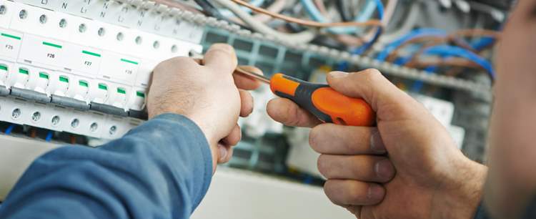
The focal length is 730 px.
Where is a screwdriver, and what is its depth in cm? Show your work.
Location: (319, 99)
Edge pixels: (236, 69), (374, 121)
Apparent size = √((374 − 236)² + (121 − 69)²) = 147 px
Physical size ≈ 11.0 cm
Distance = focal length × physical size ÷ apparent size = 730 × 11.0 ÷ 147 = 54.6 cm
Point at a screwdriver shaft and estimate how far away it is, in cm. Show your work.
Location: (252, 75)
Edge pixels: (236, 69), (269, 81)
Apparent size = √((269 − 236)² + (81 − 69)²) = 35 px
Physical size ≈ 2.9 cm
Distance = focal length × physical size ÷ apparent size = 730 × 2.9 ÷ 35 = 60.5 cm
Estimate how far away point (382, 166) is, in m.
0.561
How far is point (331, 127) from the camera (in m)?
0.555
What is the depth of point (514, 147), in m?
0.380
